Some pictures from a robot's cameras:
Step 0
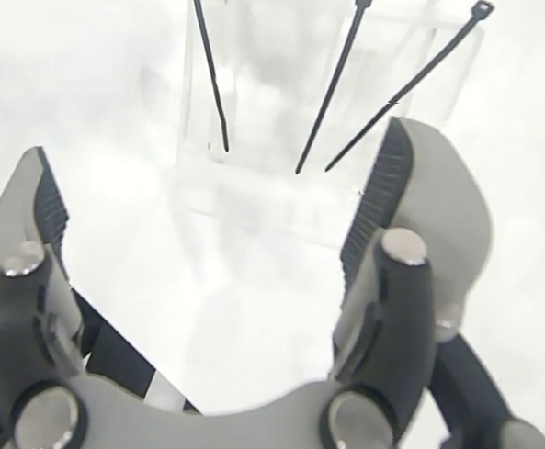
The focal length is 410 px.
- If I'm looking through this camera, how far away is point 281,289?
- Roughly 24.9 centimetres.
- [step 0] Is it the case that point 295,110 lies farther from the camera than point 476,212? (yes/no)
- Yes.
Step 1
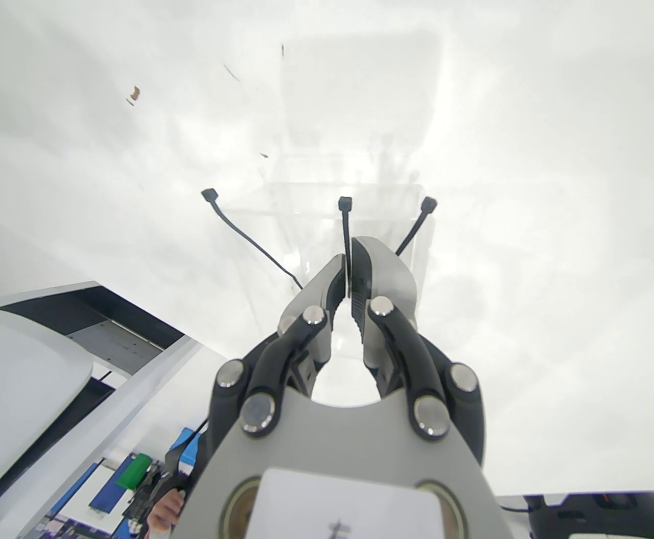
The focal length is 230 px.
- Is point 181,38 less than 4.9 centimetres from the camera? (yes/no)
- No.
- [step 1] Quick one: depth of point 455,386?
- Roughly 6.6 centimetres.
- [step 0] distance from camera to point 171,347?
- Roughly 29.4 centimetres.
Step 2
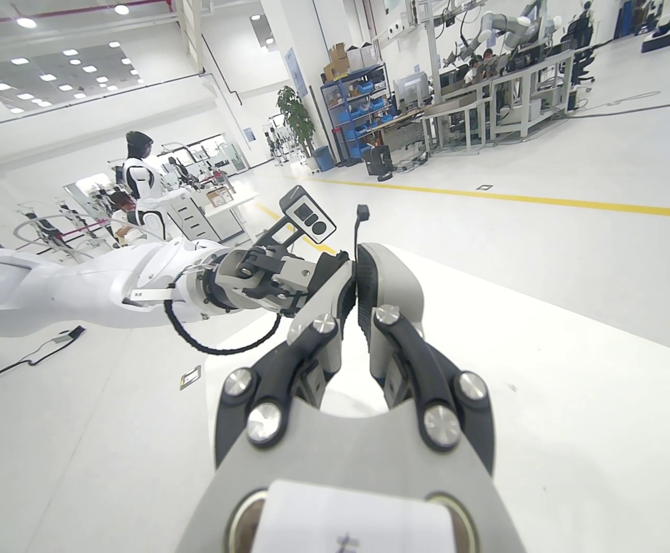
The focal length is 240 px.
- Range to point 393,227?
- Roughly 228.8 centimetres.
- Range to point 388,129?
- Roughly 392.9 centimetres.
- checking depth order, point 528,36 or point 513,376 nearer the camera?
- Point 513,376.
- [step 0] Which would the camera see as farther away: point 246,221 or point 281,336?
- Point 281,336.
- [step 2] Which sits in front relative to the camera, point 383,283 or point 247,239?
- Point 383,283.
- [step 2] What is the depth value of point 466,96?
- Roughly 322.4 centimetres.
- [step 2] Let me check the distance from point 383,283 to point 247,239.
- Roughly 347.1 centimetres.
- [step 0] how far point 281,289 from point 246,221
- Roughly 4.8 centimetres.
